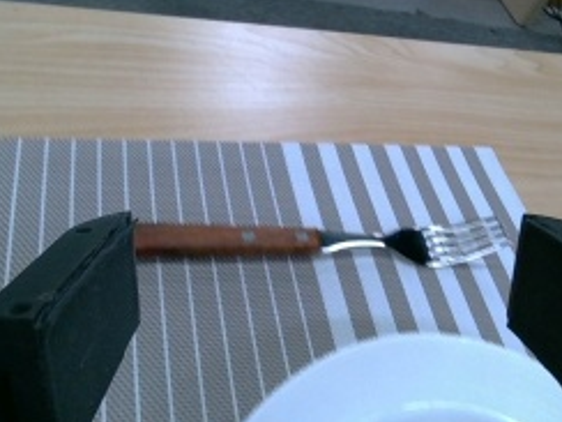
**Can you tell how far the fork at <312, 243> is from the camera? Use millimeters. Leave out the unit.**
248

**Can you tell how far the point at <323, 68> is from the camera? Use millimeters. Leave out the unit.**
350

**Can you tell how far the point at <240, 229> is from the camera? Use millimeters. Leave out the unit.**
242

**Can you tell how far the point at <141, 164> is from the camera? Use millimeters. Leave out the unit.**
265

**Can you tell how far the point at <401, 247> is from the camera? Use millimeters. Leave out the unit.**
272

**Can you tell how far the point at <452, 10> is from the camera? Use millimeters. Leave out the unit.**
1801

